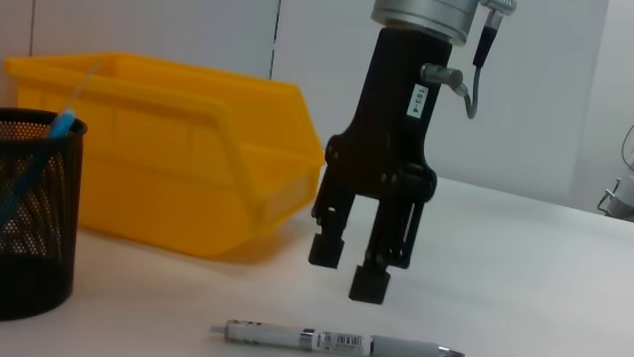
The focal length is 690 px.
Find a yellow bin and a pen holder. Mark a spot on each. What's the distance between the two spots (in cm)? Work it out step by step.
Yellow bin: pixel (176, 144), depth ≈ 49.4 cm
Pen holder: pixel (21, 213), depth ≈ 38.5 cm
Difference across the image ≈ 6.7 cm
Depth difference = 49.4 − 38.5 = 10.9 cm
Distance = √(difference across the image² + depth difference²) = √(6.7² + 10.9²) = 12.8 cm
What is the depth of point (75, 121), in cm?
42.9
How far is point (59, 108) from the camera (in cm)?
52.0
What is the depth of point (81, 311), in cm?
41.4
